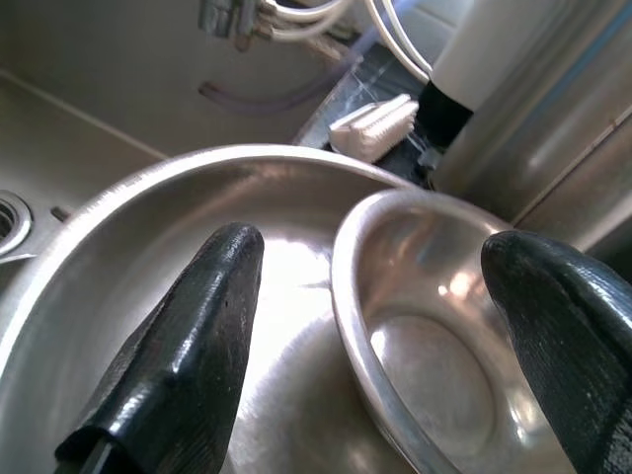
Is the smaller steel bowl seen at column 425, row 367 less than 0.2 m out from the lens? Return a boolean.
true
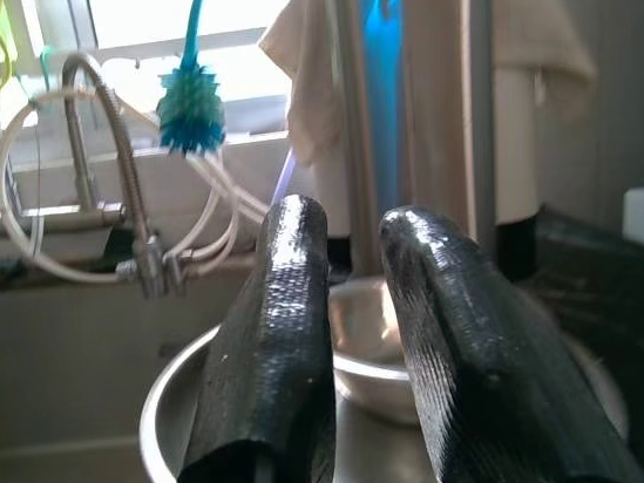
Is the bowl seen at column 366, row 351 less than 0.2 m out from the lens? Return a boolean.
false
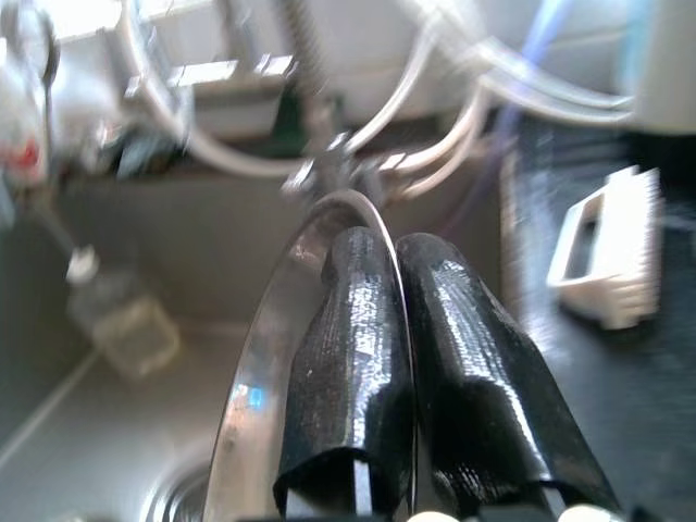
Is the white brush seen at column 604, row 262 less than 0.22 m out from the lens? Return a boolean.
true
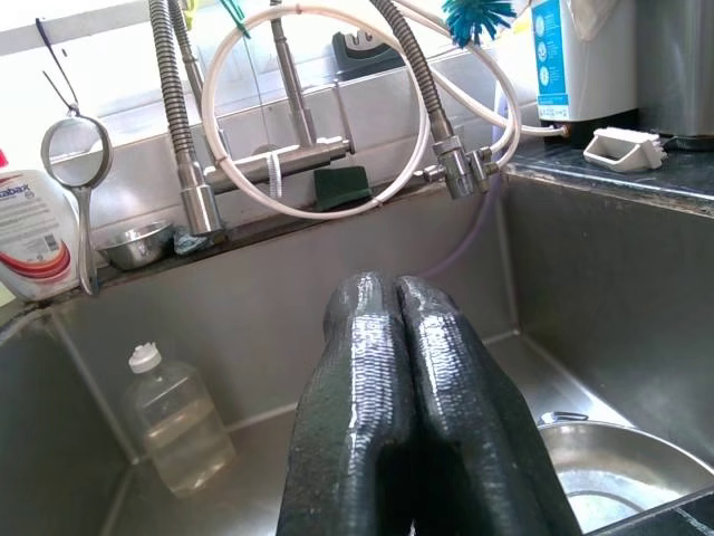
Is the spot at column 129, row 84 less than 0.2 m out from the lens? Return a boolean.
false
